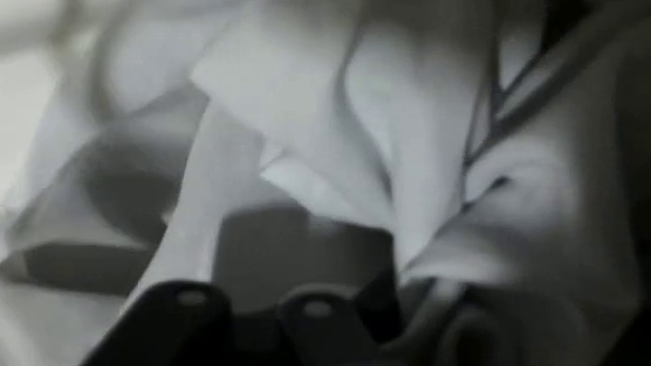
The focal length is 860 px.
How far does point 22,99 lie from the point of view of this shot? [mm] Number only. 281
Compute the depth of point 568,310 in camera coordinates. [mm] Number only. 121
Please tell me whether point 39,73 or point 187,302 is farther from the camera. point 39,73
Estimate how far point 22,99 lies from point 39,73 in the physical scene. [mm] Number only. 11
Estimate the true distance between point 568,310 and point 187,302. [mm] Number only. 53
